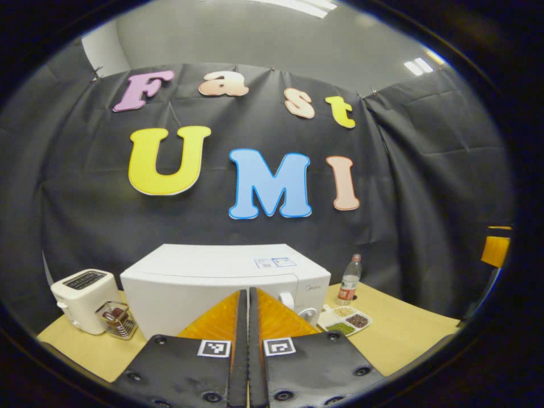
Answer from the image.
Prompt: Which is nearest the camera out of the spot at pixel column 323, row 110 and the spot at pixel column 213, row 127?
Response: The spot at pixel column 213, row 127.

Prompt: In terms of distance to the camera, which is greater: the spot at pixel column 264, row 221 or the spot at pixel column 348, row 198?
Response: The spot at pixel column 348, row 198.

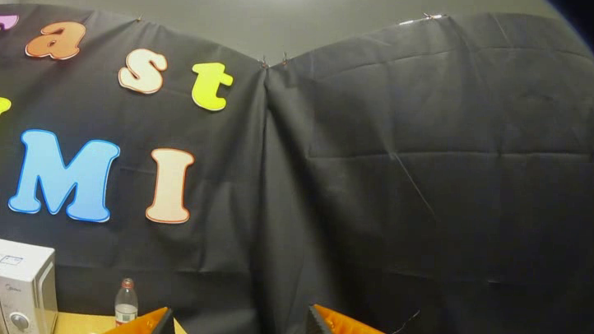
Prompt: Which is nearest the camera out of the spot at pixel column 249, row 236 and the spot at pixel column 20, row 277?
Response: The spot at pixel column 20, row 277.

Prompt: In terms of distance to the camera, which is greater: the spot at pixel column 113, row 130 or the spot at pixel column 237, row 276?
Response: The spot at pixel column 237, row 276.

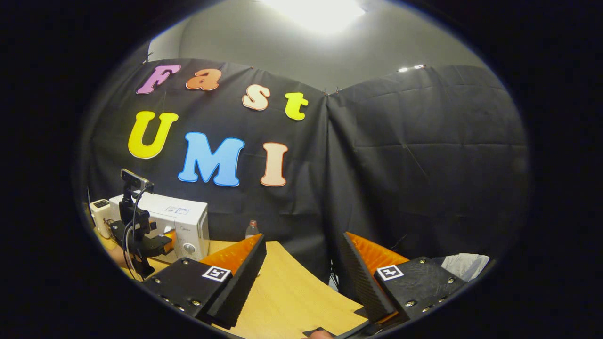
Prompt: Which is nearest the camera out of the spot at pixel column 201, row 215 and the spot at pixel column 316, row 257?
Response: The spot at pixel column 201, row 215.

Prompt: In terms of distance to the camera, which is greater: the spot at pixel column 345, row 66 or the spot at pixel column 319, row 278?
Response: The spot at pixel column 345, row 66.

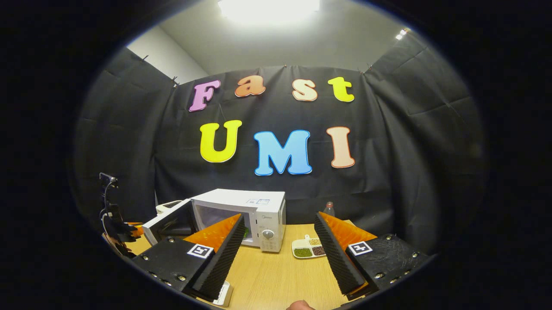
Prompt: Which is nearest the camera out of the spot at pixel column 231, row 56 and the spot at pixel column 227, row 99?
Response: The spot at pixel column 227, row 99.

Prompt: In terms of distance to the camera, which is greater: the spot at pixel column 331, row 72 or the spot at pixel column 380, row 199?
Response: The spot at pixel column 331, row 72.

